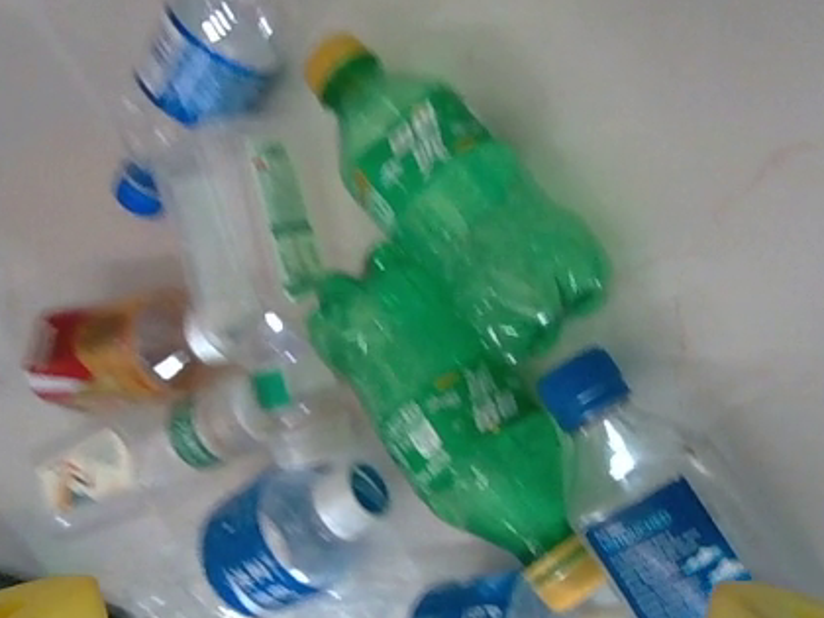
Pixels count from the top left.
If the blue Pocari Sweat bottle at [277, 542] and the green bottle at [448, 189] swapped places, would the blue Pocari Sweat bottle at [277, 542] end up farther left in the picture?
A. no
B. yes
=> A.
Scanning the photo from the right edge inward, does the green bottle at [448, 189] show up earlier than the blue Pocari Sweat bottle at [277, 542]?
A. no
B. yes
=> B.
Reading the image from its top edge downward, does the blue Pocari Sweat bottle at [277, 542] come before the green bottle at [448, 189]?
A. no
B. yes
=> A.
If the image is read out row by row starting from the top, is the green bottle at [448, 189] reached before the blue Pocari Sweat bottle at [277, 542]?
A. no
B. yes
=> B.
